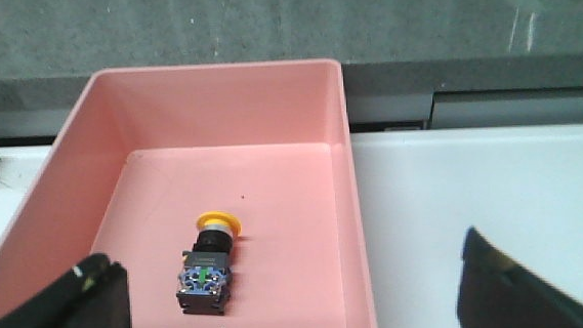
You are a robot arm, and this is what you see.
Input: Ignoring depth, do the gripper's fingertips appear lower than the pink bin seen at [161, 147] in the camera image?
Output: yes
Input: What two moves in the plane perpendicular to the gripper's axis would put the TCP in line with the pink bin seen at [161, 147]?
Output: left by 13.4 centimetres, then down by 11.9 centimetres
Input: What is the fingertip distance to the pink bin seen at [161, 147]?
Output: approximately 44.8 centimetres
